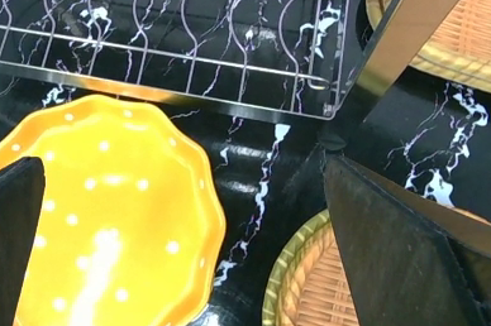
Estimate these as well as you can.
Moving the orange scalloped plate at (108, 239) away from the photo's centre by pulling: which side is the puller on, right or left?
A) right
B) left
B)
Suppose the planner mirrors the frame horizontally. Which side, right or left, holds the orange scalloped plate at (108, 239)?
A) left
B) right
B)
